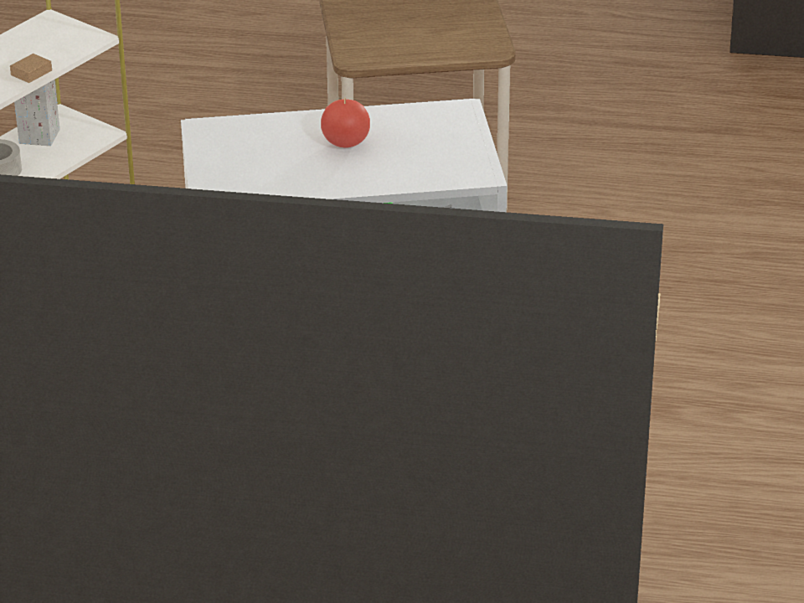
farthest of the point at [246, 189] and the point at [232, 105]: The point at [232, 105].
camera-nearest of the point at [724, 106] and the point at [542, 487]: The point at [542, 487].
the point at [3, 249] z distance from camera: 3.64m.
